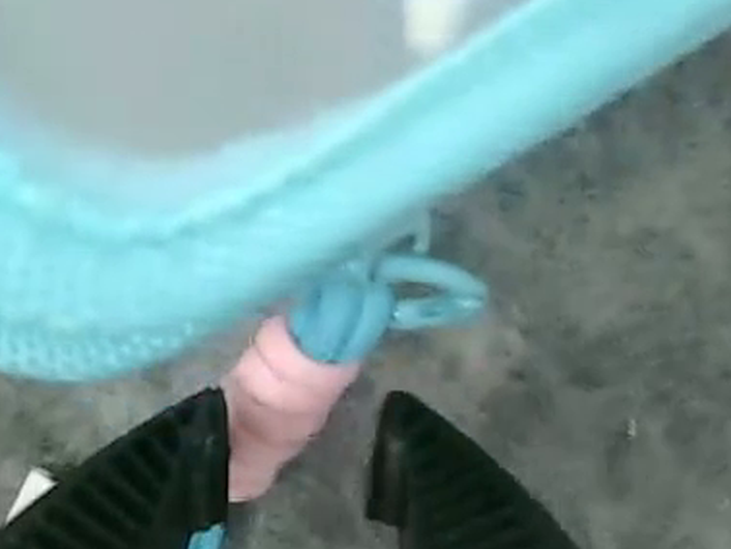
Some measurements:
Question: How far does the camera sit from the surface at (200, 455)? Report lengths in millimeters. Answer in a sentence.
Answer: From the viewpoint of this photo, the surface at (200, 455) is 117 millimeters away.

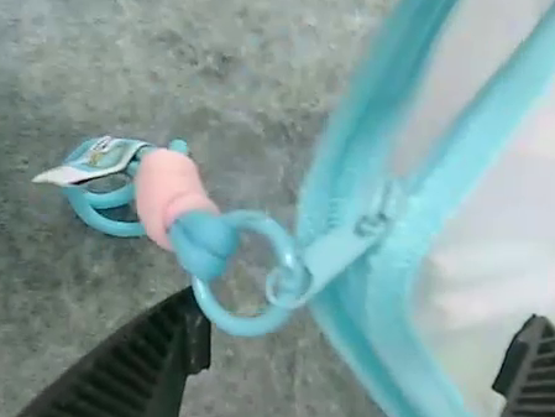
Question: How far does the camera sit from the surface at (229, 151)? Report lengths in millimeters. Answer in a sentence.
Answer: From the viewpoint of this photo, the surface at (229, 151) is 231 millimeters away.

